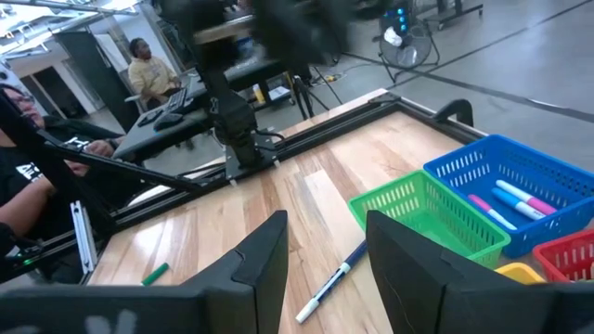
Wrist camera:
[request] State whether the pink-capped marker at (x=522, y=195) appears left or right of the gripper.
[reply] Right.
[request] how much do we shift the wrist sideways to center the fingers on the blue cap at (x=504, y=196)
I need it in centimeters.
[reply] 24.9 centimeters right.
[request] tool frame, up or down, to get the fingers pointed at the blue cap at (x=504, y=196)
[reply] Down.
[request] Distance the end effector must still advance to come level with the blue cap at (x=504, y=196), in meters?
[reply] Roughly 0.245 meters.
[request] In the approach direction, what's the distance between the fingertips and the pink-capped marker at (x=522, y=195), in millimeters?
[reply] Roughly 232 millimeters.
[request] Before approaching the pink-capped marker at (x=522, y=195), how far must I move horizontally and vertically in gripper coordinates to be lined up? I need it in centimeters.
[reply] 26.2 centimeters right and 10.2 centimeters down.
